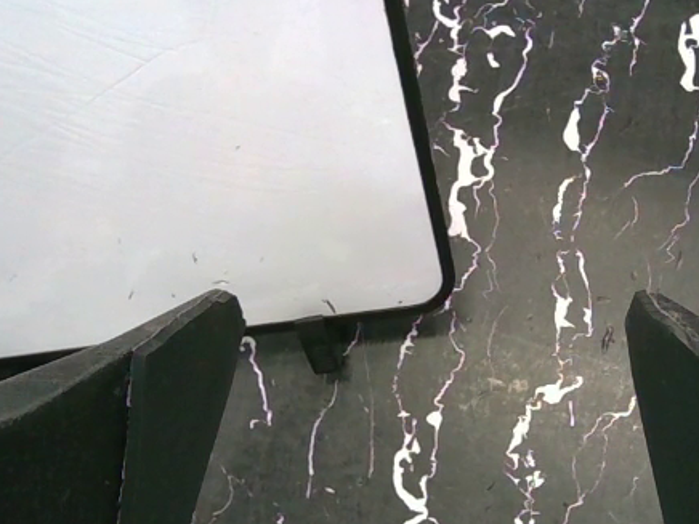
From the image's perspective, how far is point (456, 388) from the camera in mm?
330

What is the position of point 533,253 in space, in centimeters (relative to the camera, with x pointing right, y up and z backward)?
(9.3, 0.4, -34.2)

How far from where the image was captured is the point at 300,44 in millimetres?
250

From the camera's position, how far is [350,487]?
328 mm

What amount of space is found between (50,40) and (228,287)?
120 mm

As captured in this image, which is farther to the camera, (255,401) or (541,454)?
(255,401)

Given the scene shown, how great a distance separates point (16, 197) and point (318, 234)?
12.1 centimetres

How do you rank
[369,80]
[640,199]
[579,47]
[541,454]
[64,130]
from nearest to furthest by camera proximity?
[369,80] → [64,130] → [541,454] → [640,199] → [579,47]

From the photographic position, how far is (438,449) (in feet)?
1.061

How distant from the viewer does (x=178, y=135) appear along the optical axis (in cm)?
27.8

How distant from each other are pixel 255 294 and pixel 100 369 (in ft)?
0.710

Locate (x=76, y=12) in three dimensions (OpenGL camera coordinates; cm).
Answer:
(-9.3, 8.7, -25.4)

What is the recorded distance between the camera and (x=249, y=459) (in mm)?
344

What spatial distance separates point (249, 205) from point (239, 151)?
25 millimetres

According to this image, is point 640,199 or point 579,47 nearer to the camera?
point 640,199

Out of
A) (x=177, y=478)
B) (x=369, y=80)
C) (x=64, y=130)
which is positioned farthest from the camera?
(x=64, y=130)

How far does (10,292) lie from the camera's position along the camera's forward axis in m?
0.335

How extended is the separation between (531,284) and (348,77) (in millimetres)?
145

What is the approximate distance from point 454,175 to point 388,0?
0.143 metres

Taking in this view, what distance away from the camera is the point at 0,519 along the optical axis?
80mm

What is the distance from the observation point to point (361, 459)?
1.086ft

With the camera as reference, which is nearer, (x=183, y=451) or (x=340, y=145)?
(x=183, y=451)

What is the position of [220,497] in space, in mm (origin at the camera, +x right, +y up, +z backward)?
(-58, -109, -342)
